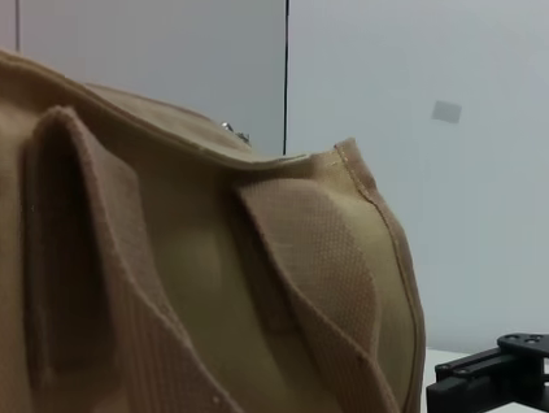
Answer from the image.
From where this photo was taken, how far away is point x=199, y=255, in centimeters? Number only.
27.1
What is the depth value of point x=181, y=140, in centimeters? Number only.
25.6
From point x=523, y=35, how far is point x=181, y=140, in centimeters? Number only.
64.6
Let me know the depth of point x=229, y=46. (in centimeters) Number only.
84.4
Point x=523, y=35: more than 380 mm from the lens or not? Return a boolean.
True
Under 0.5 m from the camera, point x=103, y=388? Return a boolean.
True
